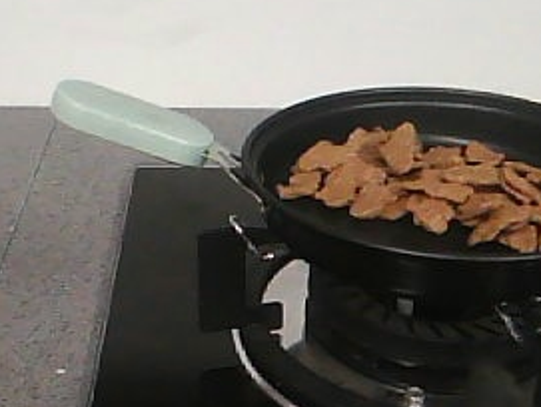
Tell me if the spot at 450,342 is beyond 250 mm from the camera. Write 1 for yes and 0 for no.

1

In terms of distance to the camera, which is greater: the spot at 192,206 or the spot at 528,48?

spot at 528,48

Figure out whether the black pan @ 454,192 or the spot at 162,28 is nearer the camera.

black pan @ 454,192

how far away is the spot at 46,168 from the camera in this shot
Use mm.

594

